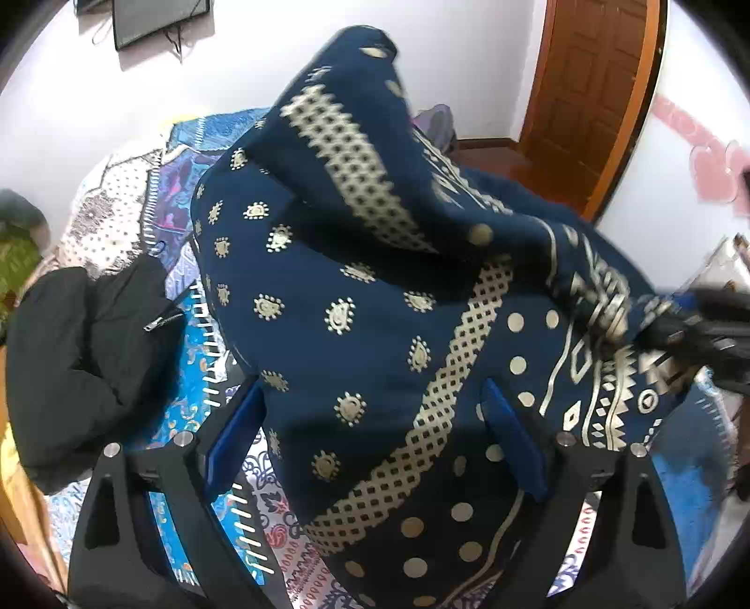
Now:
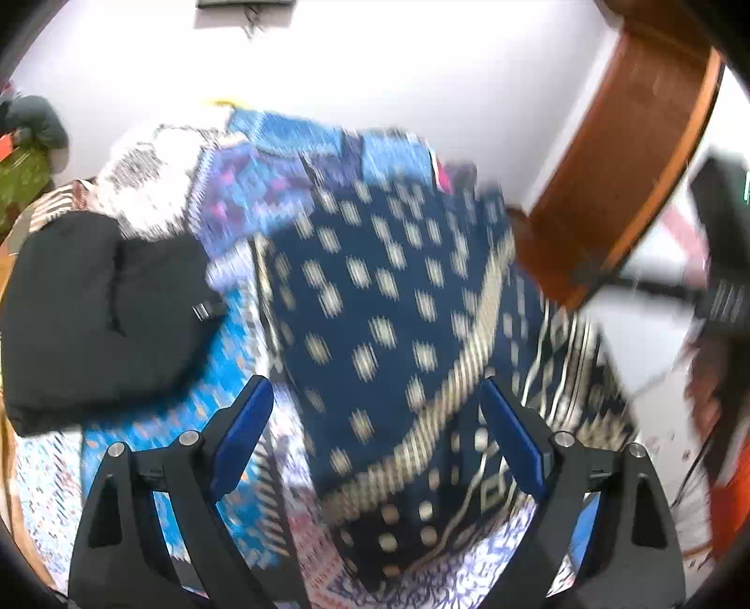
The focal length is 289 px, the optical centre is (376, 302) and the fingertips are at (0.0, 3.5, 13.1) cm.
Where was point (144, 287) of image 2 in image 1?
[111, 321]
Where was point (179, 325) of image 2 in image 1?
[140, 345]
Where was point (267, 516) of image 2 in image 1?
[244, 532]
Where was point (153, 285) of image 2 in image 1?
[117, 315]
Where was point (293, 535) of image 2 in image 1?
[274, 551]
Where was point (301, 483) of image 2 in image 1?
[272, 491]
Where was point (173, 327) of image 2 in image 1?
[135, 349]
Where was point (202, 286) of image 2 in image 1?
[161, 300]
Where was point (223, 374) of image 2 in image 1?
[189, 381]
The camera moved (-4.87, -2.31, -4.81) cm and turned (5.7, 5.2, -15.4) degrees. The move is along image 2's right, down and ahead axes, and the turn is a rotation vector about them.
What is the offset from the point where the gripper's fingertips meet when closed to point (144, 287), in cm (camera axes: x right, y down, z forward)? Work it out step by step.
In image 1: (111, 321)
Lens distortion: too large to triangulate
Estimated depth ≈ 23.2 cm
Right of the camera ≈ -24.5 cm
Down from the camera ≈ -1.5 cm
Offset = (right, down, depth) − fingertips = (-24.5, -1.5, 23.2) − (0.0, 3.5, 13.1) = (-24.5, -5.0, 10.1) cm
Between the fingers? no
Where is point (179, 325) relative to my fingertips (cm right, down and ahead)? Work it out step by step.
In image 1: (140, 345)
Lens distortion: too large to triangulate
Estimated depth ≈ 18.5 cm
Right of the camera ≈ -15.2 cm
Down from the camera ≈ 1.8 cm
Offset = (right, down, depth) − fingertips = (-15.2, 1.8, 18.5) − (0.0, 3.5, 13.1) = (-15.2, -1.7, 5.4) cm
Between the fingers? no
